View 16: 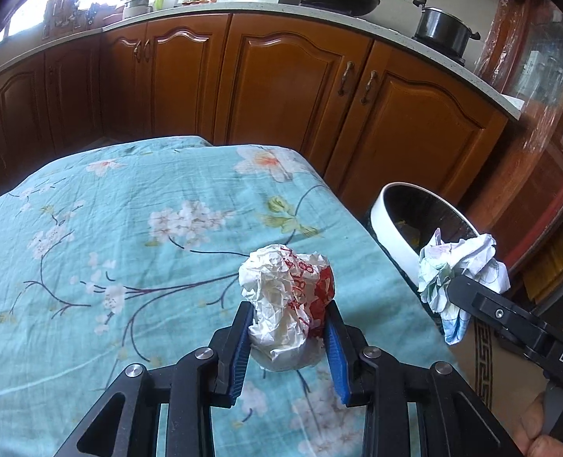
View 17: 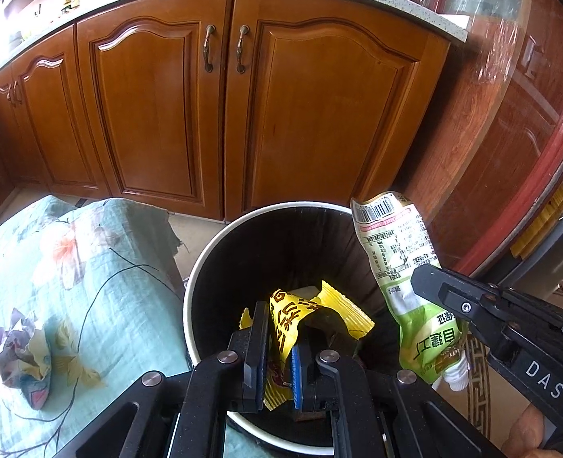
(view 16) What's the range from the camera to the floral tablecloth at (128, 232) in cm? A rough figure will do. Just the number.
18
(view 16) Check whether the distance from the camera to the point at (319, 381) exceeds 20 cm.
no
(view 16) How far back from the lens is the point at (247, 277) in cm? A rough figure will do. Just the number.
10
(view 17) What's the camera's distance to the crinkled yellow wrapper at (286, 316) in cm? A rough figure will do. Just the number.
10
